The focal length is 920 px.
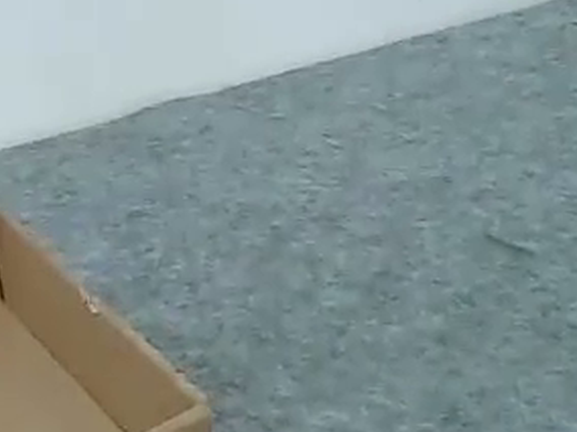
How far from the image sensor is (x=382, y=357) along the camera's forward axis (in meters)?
0.502

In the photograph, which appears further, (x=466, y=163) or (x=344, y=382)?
(x=466, y=163)

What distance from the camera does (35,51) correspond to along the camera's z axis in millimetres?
619

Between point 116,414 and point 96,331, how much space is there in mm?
46

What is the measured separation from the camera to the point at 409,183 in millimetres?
635

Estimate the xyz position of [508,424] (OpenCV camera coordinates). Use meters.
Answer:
(0.112, 0.107, 0.480)

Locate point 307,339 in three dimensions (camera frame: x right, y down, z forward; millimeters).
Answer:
(11, 68, 506)

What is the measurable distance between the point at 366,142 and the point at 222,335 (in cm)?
22.8

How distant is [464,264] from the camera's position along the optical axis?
0.571 m

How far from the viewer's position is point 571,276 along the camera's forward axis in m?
0.571

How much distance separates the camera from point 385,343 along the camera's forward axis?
0.511m

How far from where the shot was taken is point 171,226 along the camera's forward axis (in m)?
0.576

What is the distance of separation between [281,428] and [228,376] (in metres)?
0.043

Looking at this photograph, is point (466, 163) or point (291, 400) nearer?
point (291, 400)

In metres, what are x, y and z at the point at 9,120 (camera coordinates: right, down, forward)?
(-0.195, -0.068, 0.635)

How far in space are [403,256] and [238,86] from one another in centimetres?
23.7

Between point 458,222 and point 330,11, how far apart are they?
24.0 cm

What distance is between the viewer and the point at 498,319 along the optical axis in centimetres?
53.6

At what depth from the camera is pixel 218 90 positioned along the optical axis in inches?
28.69

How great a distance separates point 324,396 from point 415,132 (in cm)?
27.5
